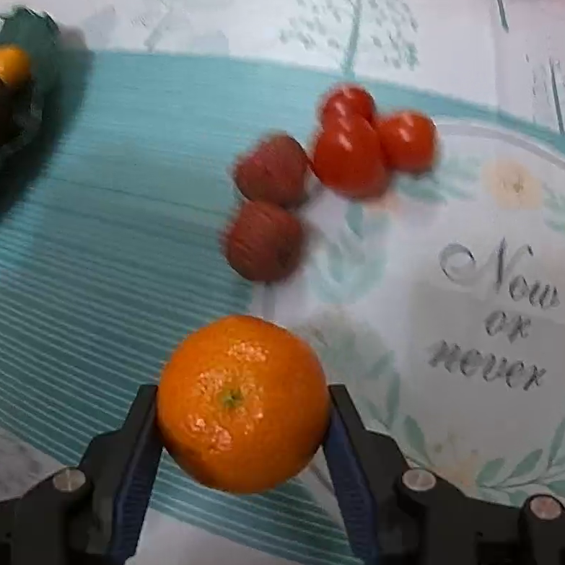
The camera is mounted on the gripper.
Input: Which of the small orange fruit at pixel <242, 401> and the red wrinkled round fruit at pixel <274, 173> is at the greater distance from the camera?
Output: The red wrinkled round fruit.
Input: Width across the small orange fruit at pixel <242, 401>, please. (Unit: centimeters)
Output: 4.2 cm.
